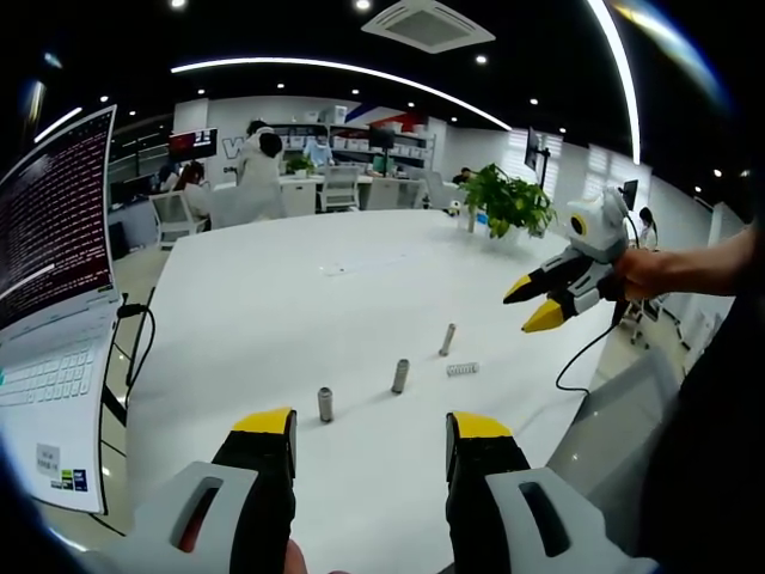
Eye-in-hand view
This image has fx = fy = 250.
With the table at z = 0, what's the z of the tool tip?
about 165 mm
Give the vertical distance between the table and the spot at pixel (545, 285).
about 166 mm
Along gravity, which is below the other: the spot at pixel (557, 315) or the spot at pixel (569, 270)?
the spot at pixel (557, 315)
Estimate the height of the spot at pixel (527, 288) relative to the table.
about 155 mm
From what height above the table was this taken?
about 274 mm
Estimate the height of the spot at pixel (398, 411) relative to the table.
about 0 mm
